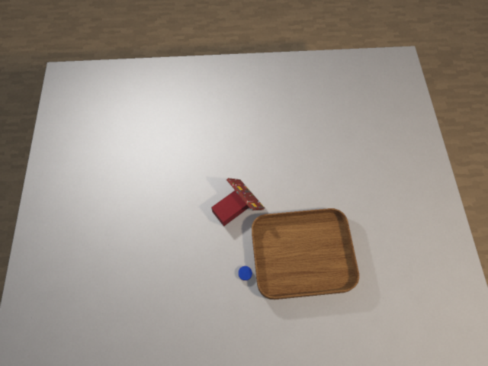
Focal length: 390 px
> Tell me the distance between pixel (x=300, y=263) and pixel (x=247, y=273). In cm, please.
15.0 cm
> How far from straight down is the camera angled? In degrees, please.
24 deg
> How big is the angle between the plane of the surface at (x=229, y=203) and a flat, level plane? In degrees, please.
0 deg
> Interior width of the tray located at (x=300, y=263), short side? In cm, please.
22.7 cm
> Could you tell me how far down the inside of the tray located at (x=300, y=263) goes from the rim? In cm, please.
2.9 cm
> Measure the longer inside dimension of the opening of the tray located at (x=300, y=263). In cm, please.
26.8 cm
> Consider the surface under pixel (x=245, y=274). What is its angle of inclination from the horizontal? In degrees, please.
1 deg
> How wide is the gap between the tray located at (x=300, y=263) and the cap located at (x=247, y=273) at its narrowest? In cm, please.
1.0 cm
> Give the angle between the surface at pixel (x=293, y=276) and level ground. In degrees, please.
0 deg
